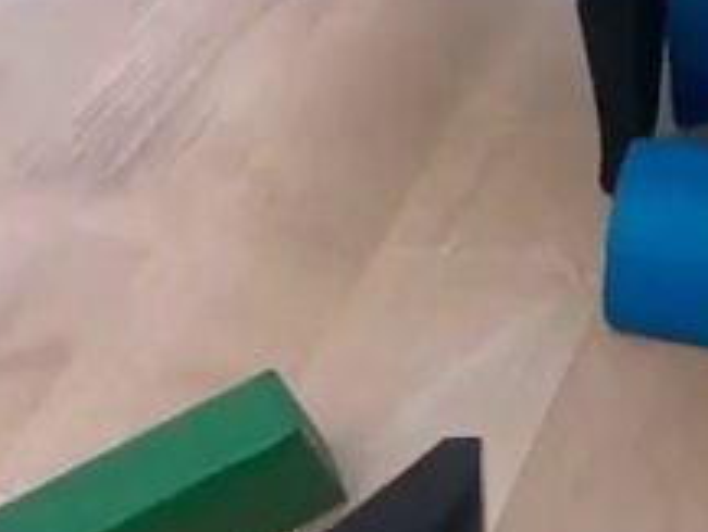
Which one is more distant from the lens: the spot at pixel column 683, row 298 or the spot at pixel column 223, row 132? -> The spot at pixel column 223, row 132
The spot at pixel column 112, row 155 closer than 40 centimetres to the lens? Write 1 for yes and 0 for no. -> 1
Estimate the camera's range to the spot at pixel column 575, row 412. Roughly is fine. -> 18 centimetres
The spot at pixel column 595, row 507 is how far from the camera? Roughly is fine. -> 16 centimetres
